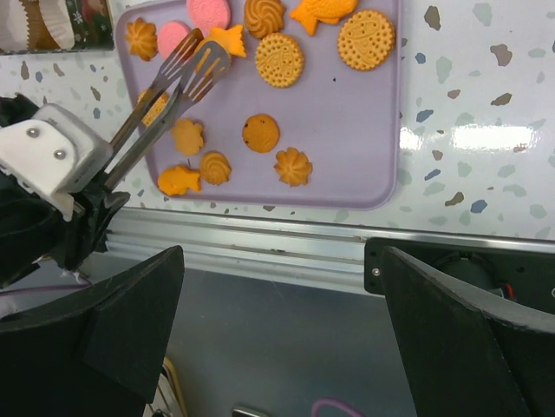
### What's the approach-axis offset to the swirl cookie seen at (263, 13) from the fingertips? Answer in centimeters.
Around 25.7 centimeters

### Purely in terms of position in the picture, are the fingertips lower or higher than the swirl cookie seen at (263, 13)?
Lower

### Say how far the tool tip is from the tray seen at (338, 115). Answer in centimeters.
Around 22.6 centimeters

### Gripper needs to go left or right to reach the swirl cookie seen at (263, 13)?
Left

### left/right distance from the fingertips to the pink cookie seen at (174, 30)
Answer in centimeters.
11.4 centimeters to the left

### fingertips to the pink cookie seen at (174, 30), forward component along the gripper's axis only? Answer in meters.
Around 0.291 meters

